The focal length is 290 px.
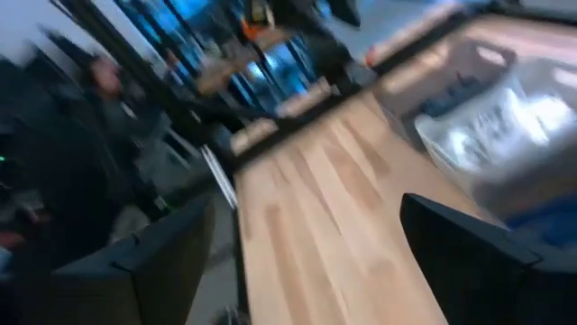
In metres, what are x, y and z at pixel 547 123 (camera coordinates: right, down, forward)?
(0.332, -0.049, 0.371)

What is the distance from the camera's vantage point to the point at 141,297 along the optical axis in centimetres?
6.1

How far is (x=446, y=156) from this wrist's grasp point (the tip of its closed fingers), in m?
0.336

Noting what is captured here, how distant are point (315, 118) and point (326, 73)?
113 mm

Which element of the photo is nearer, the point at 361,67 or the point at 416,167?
the point at 416,167

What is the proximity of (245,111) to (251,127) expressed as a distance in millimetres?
139

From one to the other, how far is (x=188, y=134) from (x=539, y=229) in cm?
67.0

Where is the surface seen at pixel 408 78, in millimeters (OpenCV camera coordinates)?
(273, -186, 659)

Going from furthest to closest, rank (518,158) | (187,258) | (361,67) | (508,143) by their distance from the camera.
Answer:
(361,67) > (508,143) > (518,158) > (187,258)

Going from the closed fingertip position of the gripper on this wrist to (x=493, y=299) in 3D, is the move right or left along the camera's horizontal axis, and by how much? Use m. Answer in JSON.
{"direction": "right", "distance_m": 0.037}

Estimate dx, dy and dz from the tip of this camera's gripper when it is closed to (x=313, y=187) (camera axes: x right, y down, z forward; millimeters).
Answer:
(39, 31, 466)

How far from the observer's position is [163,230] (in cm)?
7.6

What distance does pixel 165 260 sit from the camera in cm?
7.1

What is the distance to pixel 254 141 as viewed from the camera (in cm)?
79.0

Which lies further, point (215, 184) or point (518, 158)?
point (215, 184)

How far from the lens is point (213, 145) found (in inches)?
29.26

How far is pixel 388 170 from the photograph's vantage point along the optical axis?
0.510 metres

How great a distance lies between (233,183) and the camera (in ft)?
2.406

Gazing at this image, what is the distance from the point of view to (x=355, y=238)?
45.0 centimetres

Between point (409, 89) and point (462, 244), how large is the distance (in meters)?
0.617

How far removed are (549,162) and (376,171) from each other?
23.3cm

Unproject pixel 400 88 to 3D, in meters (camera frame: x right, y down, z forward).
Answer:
(0.249, -0.160, 0.645)

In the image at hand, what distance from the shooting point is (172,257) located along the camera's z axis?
2.93 inches

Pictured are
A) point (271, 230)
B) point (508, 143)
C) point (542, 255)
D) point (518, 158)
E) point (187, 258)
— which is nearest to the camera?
point (542, 255)

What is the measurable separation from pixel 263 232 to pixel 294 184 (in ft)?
0.385

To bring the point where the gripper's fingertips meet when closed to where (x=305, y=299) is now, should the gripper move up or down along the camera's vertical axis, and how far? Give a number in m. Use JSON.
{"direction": "down", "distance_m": 0.181}

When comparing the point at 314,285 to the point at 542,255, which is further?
the point at 314,285
